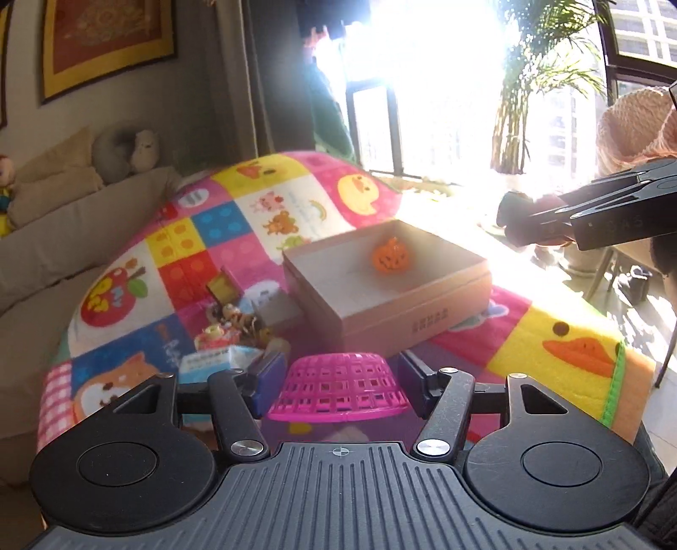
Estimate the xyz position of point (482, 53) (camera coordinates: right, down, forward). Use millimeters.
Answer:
(953, -1505, 1554)

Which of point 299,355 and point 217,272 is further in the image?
point 217,272

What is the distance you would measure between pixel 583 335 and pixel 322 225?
526mm

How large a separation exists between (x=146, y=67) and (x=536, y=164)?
2180mm

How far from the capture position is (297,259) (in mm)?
443

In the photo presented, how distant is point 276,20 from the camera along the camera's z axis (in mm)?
951

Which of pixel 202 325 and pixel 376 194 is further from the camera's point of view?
pixel 376 194

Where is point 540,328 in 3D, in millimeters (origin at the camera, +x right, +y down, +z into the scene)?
(237, 58, 315)

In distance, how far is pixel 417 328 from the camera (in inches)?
12.48

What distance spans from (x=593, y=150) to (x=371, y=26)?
158.2cm

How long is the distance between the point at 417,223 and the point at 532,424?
0.645 meters

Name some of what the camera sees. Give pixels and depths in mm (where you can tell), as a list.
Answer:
- upturned pink basket [339,391]
- colourful play mat [563,351]: 274 mm

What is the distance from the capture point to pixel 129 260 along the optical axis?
486 mm

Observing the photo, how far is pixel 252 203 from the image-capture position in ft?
2.062

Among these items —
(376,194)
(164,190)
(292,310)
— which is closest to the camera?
(292,310)

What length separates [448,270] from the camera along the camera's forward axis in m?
0.412

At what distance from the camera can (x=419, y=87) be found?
229.6 cm

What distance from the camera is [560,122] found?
134.6 cm
